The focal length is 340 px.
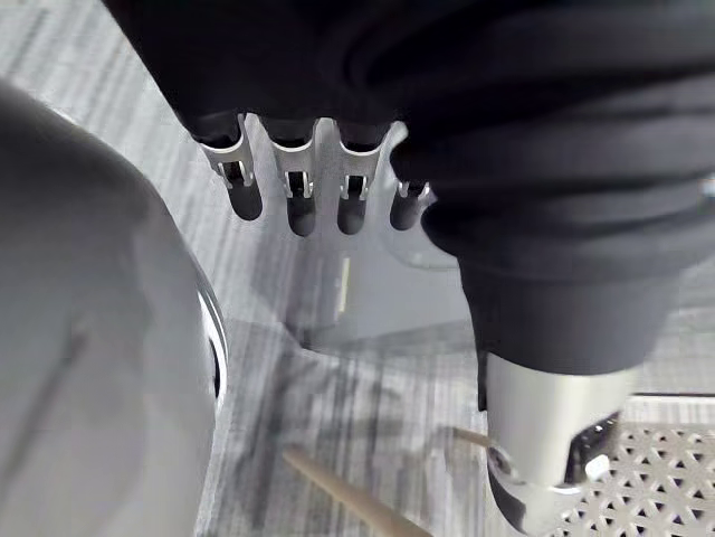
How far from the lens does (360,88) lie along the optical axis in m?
0.064

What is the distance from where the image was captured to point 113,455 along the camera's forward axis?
0.127m

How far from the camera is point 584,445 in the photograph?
10.1 cm

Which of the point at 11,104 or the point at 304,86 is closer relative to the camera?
the point at 304,86

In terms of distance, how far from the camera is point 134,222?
158 millimetres

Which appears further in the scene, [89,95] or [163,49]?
[89,95]

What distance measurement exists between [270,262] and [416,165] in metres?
0.591

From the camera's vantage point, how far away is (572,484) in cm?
11.4

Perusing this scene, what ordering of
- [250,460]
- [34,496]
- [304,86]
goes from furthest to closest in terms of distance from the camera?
[250,460], [34,496], [304,86]

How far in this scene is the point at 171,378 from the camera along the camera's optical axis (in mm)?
155

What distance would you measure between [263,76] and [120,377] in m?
0.129

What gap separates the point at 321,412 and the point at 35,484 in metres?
0.537

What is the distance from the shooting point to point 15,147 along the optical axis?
128 millimetres

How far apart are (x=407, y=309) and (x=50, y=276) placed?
14.54 inches

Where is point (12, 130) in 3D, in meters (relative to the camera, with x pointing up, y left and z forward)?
(0.059, 0.139, 0.131)

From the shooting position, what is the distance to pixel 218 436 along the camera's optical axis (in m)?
0.540

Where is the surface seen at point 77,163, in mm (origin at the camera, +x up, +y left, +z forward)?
(50, 123, 144)

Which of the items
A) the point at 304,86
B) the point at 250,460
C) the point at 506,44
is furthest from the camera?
the point at 250,460

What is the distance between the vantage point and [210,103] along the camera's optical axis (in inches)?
3.17

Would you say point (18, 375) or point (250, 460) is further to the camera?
point (250, 460)

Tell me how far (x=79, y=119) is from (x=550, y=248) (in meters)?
0.751

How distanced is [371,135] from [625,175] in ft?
0.237

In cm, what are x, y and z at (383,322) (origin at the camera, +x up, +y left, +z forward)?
(-6.6, -2.8, 51.4)
